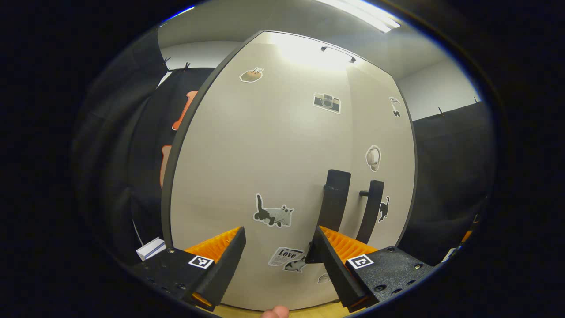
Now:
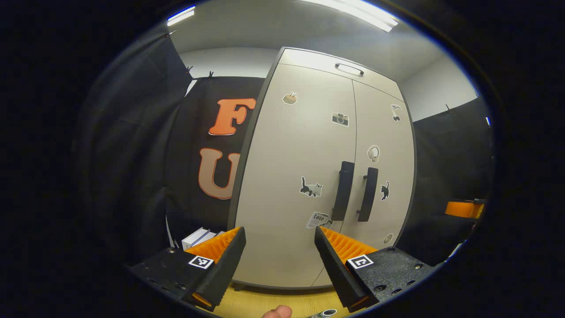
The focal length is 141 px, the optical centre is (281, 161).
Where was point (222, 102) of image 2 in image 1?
[191, 94]
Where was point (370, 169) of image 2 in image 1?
[372, 183]
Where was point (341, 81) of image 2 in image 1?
[328, 65]
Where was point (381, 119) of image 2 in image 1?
[380, 113]
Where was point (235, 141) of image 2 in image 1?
hidden
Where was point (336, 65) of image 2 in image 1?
[322, 48]
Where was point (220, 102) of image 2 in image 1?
[189, 94]
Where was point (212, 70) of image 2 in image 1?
[190, 61]
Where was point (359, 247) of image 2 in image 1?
on the gripper
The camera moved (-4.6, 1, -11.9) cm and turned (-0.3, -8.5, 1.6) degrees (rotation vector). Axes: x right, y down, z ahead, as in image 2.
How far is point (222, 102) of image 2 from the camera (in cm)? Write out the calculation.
Match in image 1: (191, 94)
Lens distortion: too large to triangulate
Depth ≈ 81.8 cm
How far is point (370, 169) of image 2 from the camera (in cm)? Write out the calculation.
Match in image 1: (372, 183)
Lens distortion: too large to triangulate
Depth ≈ 26.1 cm
